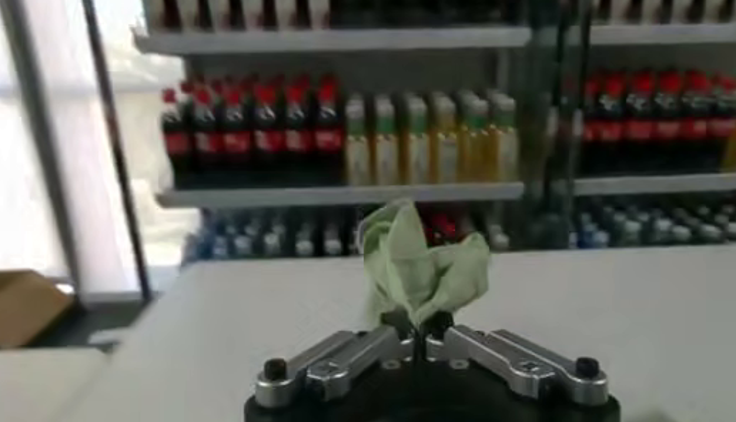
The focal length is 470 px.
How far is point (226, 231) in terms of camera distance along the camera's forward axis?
1.298 meters

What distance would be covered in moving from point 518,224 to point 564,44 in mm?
445

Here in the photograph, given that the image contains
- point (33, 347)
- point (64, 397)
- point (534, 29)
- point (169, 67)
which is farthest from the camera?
point (33, 347)

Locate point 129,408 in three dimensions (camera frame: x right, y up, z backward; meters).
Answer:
(-0.195, -0.161, -0.392)

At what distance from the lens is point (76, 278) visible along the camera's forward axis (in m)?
1.926

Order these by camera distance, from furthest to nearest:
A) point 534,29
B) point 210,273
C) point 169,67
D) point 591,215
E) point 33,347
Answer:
point 33,347
point 169,67
point 591,215
point 534,29
point 210,273

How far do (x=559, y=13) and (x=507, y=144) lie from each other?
312 mm

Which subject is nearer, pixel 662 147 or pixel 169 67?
pixel 662 147

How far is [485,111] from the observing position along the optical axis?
110.7 centimetres

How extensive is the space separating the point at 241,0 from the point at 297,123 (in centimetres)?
29.4

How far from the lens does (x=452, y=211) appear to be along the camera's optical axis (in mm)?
1298

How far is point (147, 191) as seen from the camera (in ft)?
5.585

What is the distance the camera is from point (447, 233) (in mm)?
1177

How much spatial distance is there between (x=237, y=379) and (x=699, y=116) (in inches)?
47.42

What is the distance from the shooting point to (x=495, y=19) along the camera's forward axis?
1069 mm

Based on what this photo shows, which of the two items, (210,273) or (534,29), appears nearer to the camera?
(210,273)

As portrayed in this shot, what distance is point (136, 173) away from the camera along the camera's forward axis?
168.7cm

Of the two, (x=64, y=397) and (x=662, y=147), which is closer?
(x=64, y=397)

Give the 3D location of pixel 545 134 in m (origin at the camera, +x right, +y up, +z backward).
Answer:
(0.394, 0.169, -1.022)

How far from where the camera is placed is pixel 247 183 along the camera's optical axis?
114.3 cm

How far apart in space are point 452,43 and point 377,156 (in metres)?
0.307

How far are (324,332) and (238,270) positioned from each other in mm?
183

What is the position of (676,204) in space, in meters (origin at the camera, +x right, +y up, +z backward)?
(0.918, 0.019, -1.352)
